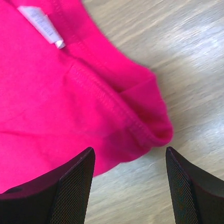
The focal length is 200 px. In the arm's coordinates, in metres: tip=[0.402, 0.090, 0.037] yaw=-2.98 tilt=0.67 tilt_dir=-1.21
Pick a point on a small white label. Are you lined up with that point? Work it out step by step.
Small white label: pixel (42, 26)
Going straight down, the gripper lands at: (132, 146)
Error right in the image ≈ -0.061 m
Error up in the image ≈ 0.089 m
Image right, in the arm's axes = (cos(yaw), sin(yaw)) = (cos(-2.98), sin(-2.98)) = (-0.987, -0.161)
Image up, in the arm's axes = (-sin(yaw), cos(yaw)) = (0.161, -0.987)
Move = error right * image right + error up * image up = -0.061 * (-0.987, -0.161) + 0.089 * (0.161, -0.987) = (0.075, -0.078) m
Goal = tip + move = (0.402, 0.090) + (0.075, -0.078) = (0.477, 0.012) m
Length of the move = sqrt(0.075^2 + (-0.078)^2) = 0.108 m
Lined up (within 0.02 m)? 0.108 >= 0.02, so no
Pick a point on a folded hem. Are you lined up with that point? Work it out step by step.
Folded hem: pixel (135, 123)
Going straight down, the gripper lands at: (132, 146)
Error right in the image ≈ 0.003 m
Error up in the image ≈ 0.020 m
Image right, in the arm's axes = (cos(yaw), sin(yaw)) = (cos(-2.98), sin(-2.98)) = (-0.987, -0.161)
Image up, in the arm's axes = (-sin(yaw), cos(yaw)) = (0.161, -0.987)
Move = error right * image right + error up * image up = 0.003 * (-0.987, -0.161) + 0.020 * (0.161, -0.987) = (0.000, -0.020) m
Goal = tip + move = (0.402, 0.090) + (0.000, -0.020) = (0.402, 0.070) m
Length of the move = sqrt(0.000^2 + (-0.020)^2) = 0.02000 m
Lined up (within 0.02 m)? 0.02000 >= 0.02, so no
